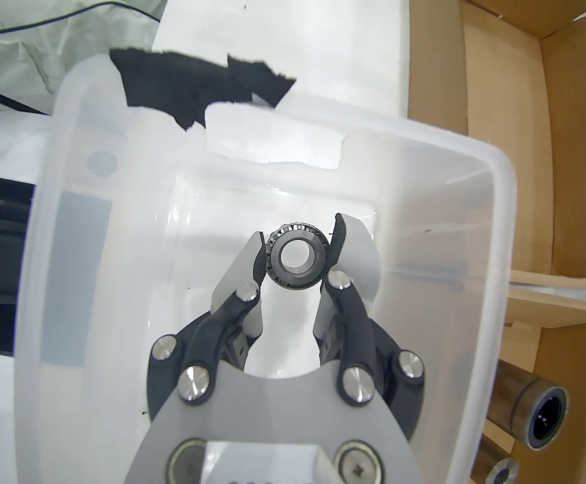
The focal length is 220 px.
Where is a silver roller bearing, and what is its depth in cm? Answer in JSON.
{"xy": [302, 276], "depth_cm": 12.0}
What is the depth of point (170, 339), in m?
0.073
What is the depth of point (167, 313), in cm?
16.1
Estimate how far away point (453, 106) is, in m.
0.142
